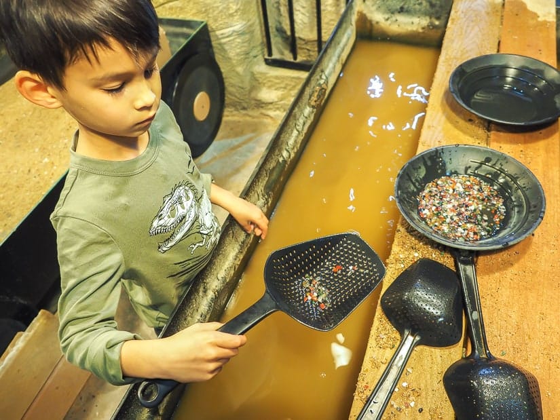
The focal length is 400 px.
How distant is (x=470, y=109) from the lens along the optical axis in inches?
43.9

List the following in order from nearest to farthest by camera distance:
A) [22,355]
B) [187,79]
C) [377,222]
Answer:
[377,222], [22,355], [187,79]

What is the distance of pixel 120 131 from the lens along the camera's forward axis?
0.69 meters

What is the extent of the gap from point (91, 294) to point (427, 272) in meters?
0.66

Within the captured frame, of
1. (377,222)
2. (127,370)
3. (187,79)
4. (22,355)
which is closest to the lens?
(127,370)

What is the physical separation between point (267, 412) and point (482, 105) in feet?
3.51

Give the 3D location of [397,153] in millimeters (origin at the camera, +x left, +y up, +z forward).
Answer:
(-403, 193, 1360)

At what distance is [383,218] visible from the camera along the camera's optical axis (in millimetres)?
1194

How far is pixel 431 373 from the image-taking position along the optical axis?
77 cm

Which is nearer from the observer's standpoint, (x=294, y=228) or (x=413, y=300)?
(x=413, y=300)

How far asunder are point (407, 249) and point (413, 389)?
0.32 m

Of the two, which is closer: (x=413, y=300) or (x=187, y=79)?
(x=413, y=300)

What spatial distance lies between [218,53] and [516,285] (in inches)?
86.1

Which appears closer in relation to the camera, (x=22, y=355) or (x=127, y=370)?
(x=127, y=370)

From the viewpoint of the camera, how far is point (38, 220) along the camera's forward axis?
1.52m

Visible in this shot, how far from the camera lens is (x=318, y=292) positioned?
92 cm

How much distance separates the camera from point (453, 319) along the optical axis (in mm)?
801

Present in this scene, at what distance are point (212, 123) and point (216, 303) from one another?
1692 millimetres

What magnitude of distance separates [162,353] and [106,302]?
0.45 feet

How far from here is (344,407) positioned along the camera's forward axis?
911mm

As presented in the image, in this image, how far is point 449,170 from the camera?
105 cm

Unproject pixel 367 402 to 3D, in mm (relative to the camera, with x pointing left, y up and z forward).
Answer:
(-158, -348, 717)

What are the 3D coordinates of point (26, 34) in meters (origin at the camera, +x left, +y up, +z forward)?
(0.37, 0.25, 0.57)
